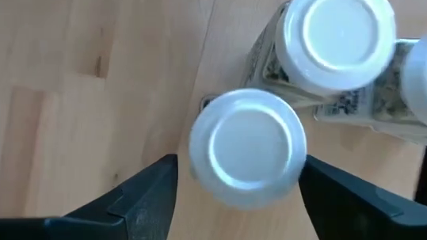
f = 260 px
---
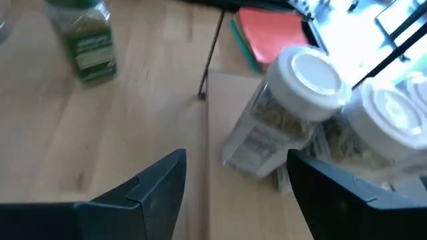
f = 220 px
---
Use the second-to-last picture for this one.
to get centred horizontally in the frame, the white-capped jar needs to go left.
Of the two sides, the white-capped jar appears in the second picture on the right.
